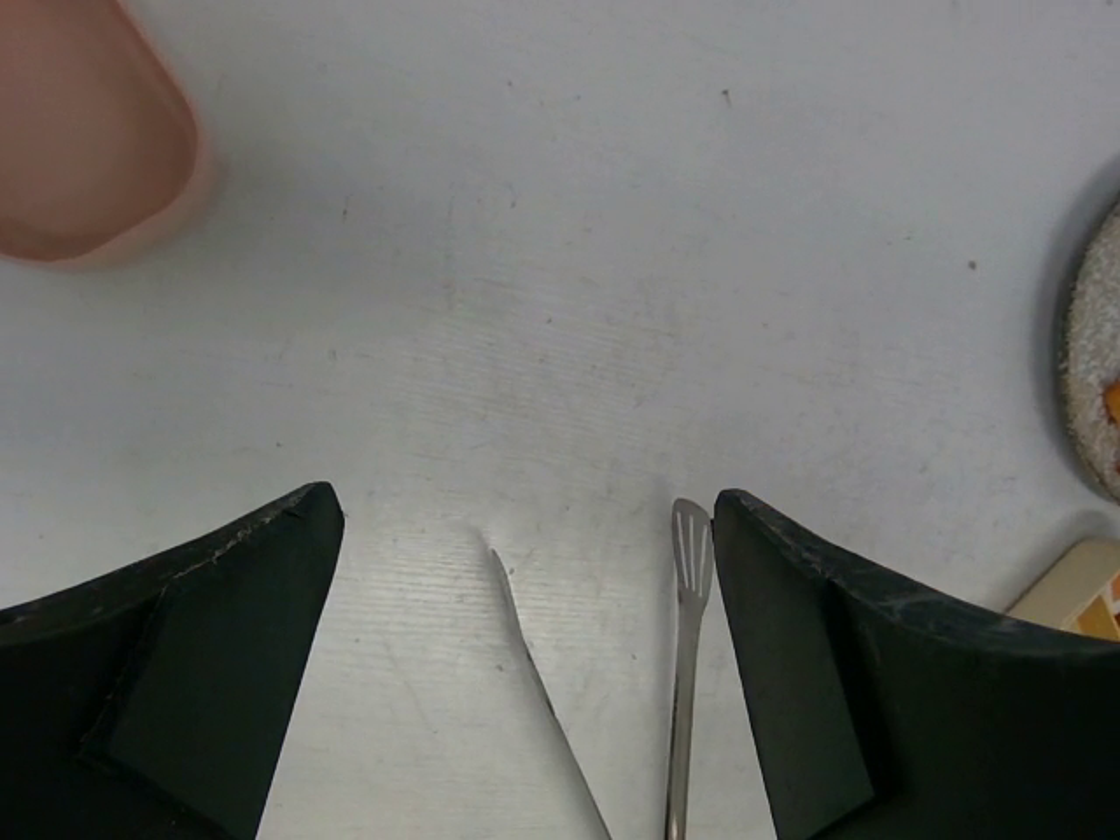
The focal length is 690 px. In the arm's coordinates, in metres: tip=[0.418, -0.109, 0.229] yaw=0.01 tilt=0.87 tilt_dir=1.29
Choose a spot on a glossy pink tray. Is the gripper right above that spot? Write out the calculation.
Glossy pink tray: at (107, 167)
Where the gripper would land: (404, 433)
Error right in the picture: about -0.129 m
Error up in the picture: about 0.121 m
Picture right, in the arm's axes = (cos(yaw), sin(yaw)) = (cos(0.01), sin(0.01)) = (1.000, 0.010)
Picture up, in the arm's axes = (-sin(yaw), cos(yaw)) = (-0.010, 1.000)
Move = error right * picture right + error up * picture up = -0.129 * (1.000, 0.010) + 0.121 * (-0.010, 1.000) = (-0.130, 0.120) m
New position = tip + move = (0.418, -0.109) + (-0.130, 0.120) = (0.288, 0.011) m
Length of the move = sqrt((-0.130)^2 + 0.120^2) = 0.177 m
Lined up (within 0.02 m)? 0.177 >= 0.02, so no
